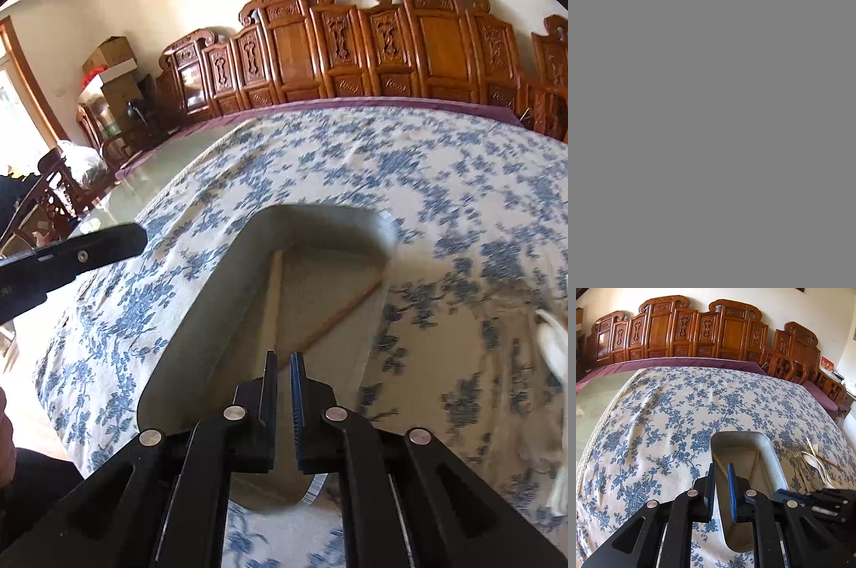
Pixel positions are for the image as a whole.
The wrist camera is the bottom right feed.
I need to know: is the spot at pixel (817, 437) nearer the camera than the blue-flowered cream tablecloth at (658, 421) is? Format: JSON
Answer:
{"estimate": false}
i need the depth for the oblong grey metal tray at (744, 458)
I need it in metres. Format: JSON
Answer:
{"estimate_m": 0.275}
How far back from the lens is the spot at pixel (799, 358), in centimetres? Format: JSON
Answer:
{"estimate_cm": 116.0}
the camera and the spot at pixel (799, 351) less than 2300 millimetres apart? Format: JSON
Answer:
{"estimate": true}
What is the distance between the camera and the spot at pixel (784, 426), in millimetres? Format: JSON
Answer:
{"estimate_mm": 378}
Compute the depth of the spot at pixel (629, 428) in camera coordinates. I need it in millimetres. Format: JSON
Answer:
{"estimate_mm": 291}
